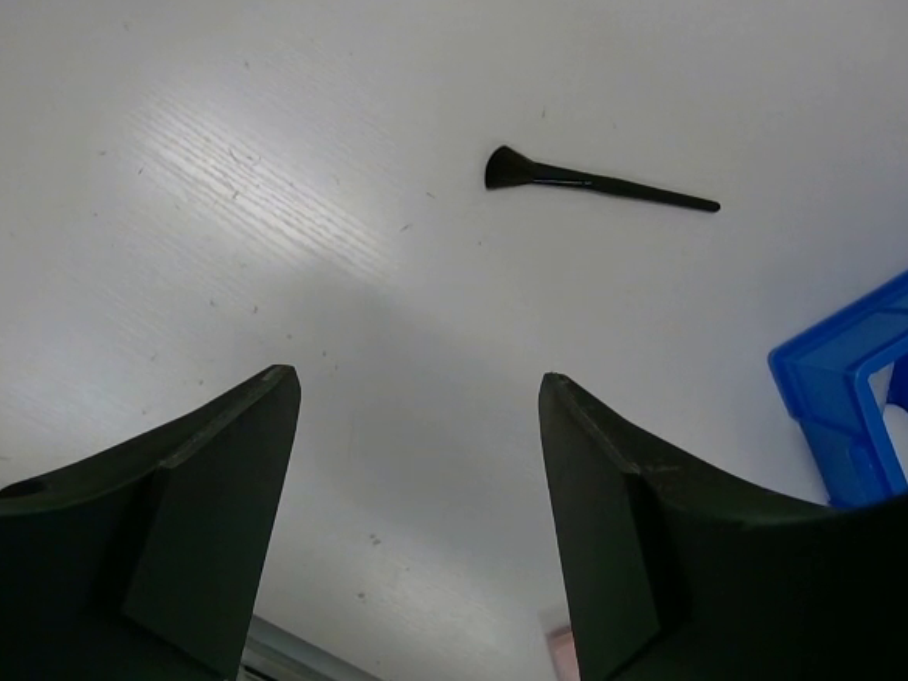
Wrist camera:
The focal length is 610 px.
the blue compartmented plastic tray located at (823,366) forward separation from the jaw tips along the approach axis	15.0 centimetres.
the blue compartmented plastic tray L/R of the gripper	Right.
